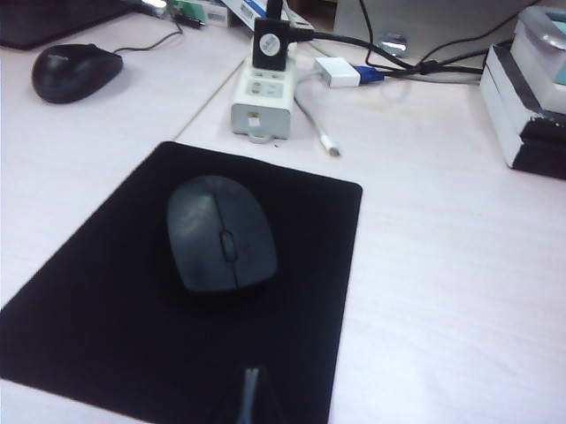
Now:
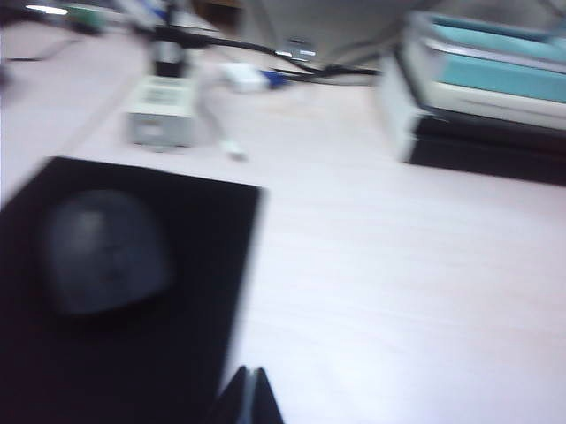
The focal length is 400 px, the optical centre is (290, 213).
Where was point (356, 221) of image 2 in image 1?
[457, 226]
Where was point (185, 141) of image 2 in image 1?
[283, 134]
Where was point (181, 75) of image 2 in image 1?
[279, 68]
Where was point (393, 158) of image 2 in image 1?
[497, 163]
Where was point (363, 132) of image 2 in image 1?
[461, 132]
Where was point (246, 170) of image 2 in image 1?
[340, 166]
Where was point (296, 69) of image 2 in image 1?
[389, 64]
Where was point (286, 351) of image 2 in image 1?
[388, 352]
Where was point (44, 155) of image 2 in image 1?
[155, 139]
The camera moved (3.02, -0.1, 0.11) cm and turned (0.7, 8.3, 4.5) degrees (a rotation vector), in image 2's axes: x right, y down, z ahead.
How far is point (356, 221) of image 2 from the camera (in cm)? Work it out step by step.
In image 1: (457, 226)
Lens distortion: small
With the camera's turn undone = (457, 226) rotated by (-0.7, -8.3, -4.5) degrees = (393, 220)
Shift in x = 393 - 356 = 37 px
Pixels from centre = 393 - 290 = 103 px
Depth = (focal length × move right - pixels from centre × move ahead) / shift = (400 × 3.02 - 103 × 0.11) / 37 = (1208 - 11.33) / 37 = 1196.67 / 37 = 32.3 cm
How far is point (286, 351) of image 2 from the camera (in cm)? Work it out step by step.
In image 1: (388, 352)
Lens distortion: small
With the camera's turn undone = (388, 352) rotated by (-0.7, -8.3, -4.5) degrees = (339, 348)
Shift in x = 339 - 286 = 53 px
Pixels from centre = 339 - 290 = 49 px
Depth = (focal length × move right - pixels from centre × move ahead) / shift = (400 × 3.02 - 49 × 0.11) / 53 = (1208 - 5.39) / 53 = 1202.61 / 53 = 22.7 cm
